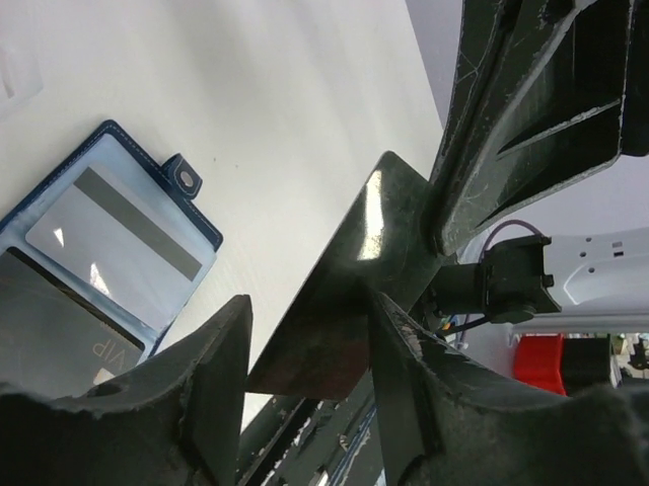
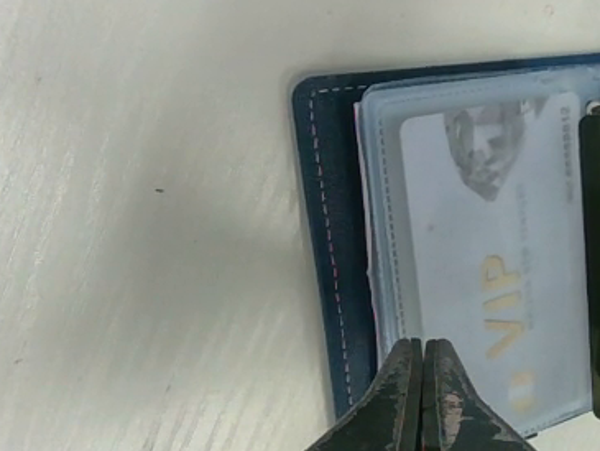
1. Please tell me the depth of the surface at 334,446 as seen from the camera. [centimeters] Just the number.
8.9
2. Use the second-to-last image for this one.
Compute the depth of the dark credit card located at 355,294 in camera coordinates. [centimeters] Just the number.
13.7
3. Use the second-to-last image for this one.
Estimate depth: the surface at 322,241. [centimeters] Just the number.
39.8
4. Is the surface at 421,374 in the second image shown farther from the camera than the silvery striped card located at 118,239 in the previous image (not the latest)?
no
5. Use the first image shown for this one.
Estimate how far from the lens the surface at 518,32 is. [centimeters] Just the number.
13.8
